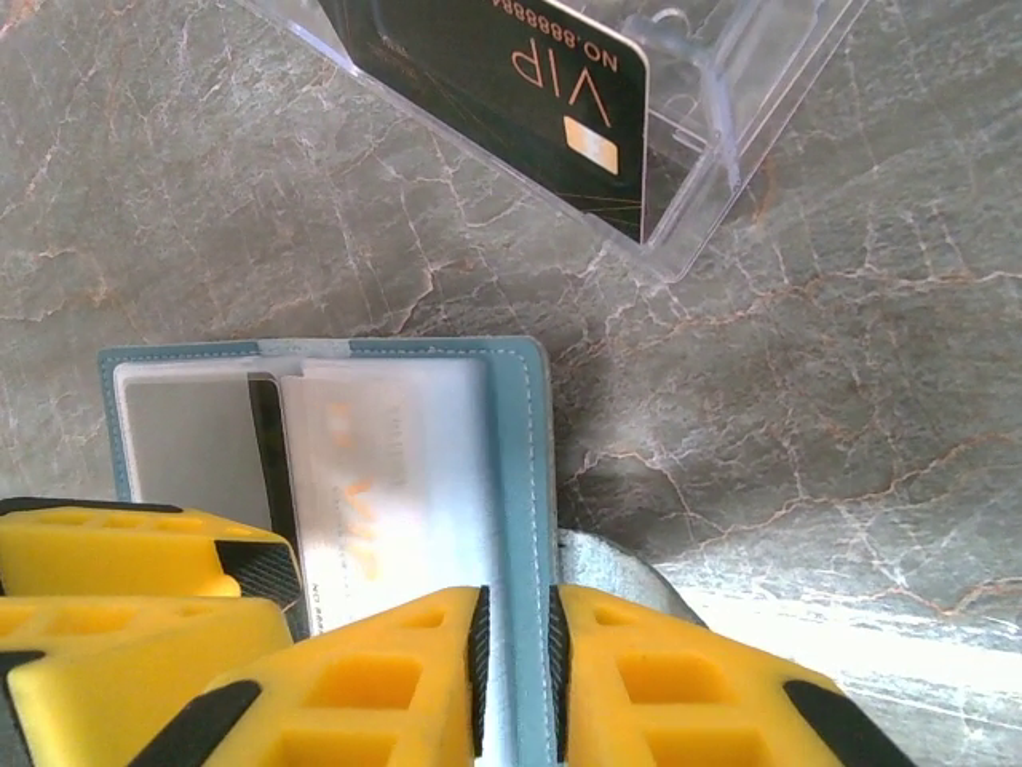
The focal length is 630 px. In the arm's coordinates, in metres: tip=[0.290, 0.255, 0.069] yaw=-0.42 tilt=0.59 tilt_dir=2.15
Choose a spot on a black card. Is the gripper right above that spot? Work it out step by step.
Black card: pixel (495, 72)
Where the gripper would land: (635, 507)
Error right in the image ≈ -0.015 m
Error up in the image ≈ 0.084 m
Image right, in the arm's axes = (cos(yaw), sin(yaw)) = (cos(-0.42), sin(-0.42)) = (0.913, -0.408)
Image up, in the arm's axes = (-sin(yaw), cos(yaw)) = (0.408, 0.913)
Move = error right × image right + error up × image up = -0.015 × (0.913, -0.408) + 0.084 × (0.408, 0.913) = (0.021, 0.083) m
New position = tip + move = (0.290, 0.255) + (0.021, 0.083) = (0.311, 0.338) m
Distance to move = √(0.021² + 0.083²) = 0.086 m
Lined up (within 0.02 m)? 0.086 ≥ 0.02, so no
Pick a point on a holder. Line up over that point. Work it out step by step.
Holder: pixel (522, 432)
Where the gripper would land: (635, 507)
Error right in the image ≈ -0.019 m
Error up in the image ≈ 0.019 m
Image right, in the arm's axes = (cos(yaw), sin(yaw)) = (cos(-0.42), sin(-0.42)) = (0.913, -0.408)
Image up, in the arm's axes = (-sin(yaw), cos(yaw)) = (0.408, 0.913)
Move = error right × image right + error up × image up = -0.019 × (0.913, -0.408) + 0.019 × (0.408, 0.913) = (-0.010, 0.025) m
New position = tip + move = (0.290, 0.255) + (-0.010, 0.025) = (0.280, 0.280) m
Distance to move = √((-0.010)² + 0.025²) = 0.027 m
Lined up to begin with (within 0.02 m)? 0.027 ≥ 0.02, so no
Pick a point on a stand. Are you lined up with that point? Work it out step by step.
Stand: pixel (751, 96)
Where the gripper would land: (635, 507)
Error right in the image ≈ 0.021 m
Error up in the image ≈ 0.084 m
Image right, in the arm's axes = (cos(yaw), sin(yaw)) = (cos(-0.42), sin(-0.42)) = (0.913, -0.408)
Image up, in the arm's axes = (-sin(yaw), cos(yaw)) = (0.408, 0.913)
Move = error right × image right + error up × image up = 0.021 × (0.913, -0.408) + 0.084 × (0.408, 0.913) = (0.053, 0.068) m
New position = tip + move = (0.290, 0.255) + (0.053, 0.068) = (0.343, 0.323) m
Distance to move = √(0.053² + 0.068²) = 0.086 m
Lined up (within 0.02 m)? 0.086 ≥ 0.02, so no
